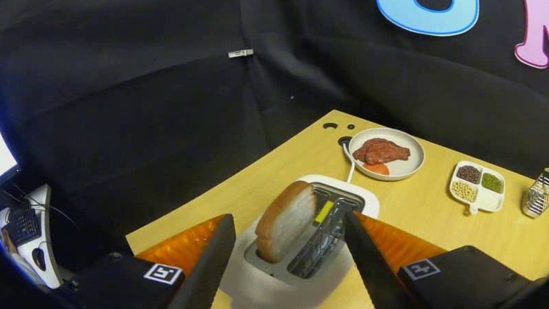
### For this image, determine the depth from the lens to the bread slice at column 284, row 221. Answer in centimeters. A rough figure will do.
Roughly 21 cm from the viewpoint.

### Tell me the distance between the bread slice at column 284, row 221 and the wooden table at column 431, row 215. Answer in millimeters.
~367 mm

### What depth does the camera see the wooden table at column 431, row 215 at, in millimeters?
Roughly 379 mm.

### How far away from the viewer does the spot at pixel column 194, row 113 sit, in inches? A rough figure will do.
It's roughly 32 in from the lens.

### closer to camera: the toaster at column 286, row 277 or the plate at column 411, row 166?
It's the toaster.

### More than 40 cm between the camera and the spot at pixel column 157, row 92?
yes

